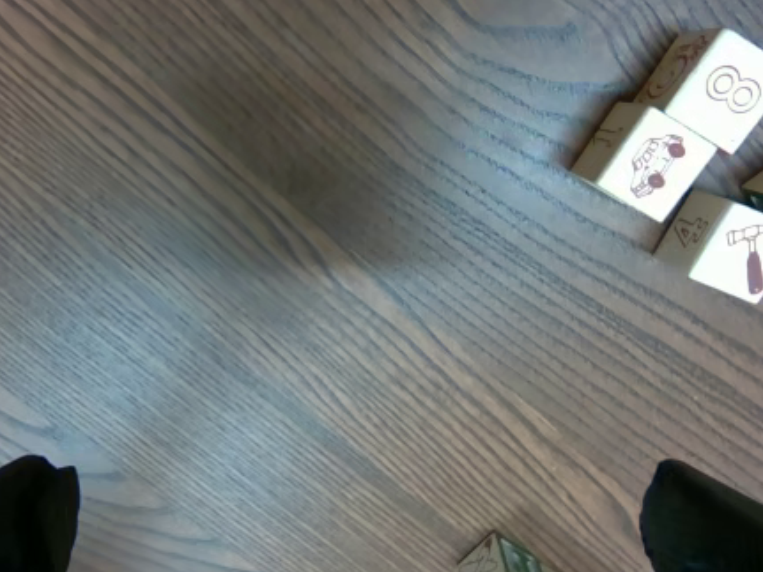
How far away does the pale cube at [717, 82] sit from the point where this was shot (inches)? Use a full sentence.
The pale cube at [717, 82] is at a depth of 7.4 inches.
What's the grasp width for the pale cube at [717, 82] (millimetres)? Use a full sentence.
To fit around the pale cube at [717, 82], the fingers should spread 39 millimetres.
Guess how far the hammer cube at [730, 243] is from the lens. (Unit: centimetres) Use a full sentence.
Along the camera's viewing axis, the hammer cube at [730, 243] is 20.7 centimetres out.
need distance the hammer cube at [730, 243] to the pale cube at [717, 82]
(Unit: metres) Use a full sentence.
The straight-line distance between the hammer cube at [730, 243] and the pale cube at [717, 82] is 0.058 metres.
